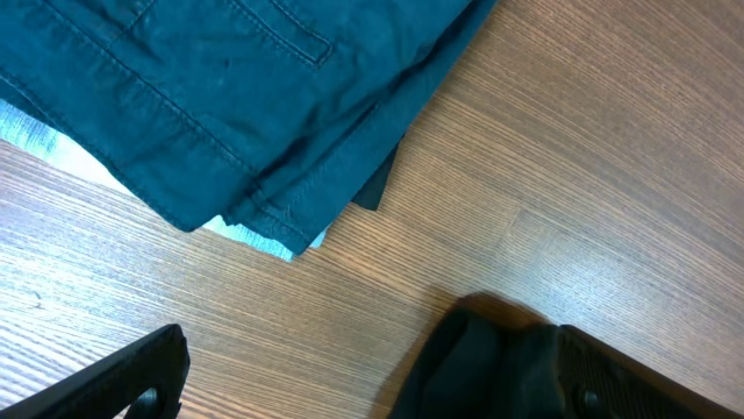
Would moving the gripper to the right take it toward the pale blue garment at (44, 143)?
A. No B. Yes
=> A
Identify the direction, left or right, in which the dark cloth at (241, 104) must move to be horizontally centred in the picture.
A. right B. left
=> A
